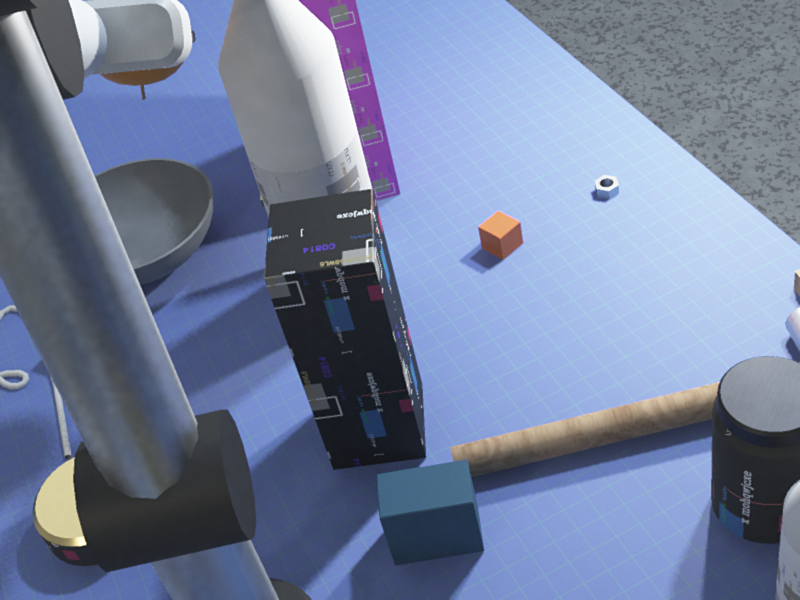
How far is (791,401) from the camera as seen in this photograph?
27.81 inches

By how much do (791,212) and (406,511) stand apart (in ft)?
5.01

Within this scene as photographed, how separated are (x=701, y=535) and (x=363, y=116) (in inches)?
18.15

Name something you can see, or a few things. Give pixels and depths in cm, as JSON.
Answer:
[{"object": "box", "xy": [346, 327], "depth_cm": 77.3}, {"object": "nut", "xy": [610, 186], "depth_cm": 104.8}]

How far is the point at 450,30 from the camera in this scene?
50.10 inches

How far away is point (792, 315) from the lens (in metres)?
0.88

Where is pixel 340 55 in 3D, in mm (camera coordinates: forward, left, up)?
(982, 50, 204)

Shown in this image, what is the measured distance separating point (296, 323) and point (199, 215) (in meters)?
0.36

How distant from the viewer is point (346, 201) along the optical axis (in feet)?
2.55

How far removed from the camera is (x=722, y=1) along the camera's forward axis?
260.0cm

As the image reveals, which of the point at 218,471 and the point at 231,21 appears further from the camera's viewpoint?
the point at 231,21

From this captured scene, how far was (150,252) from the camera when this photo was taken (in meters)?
1.09

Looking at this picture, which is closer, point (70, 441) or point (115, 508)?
point (115, 508)

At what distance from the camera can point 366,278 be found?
2.435ft

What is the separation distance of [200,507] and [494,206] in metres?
0.53

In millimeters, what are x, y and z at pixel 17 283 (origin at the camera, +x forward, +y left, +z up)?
(522, 169, 7)

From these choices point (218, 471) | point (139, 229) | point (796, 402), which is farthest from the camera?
point (139, 229)

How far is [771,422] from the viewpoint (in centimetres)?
69.8
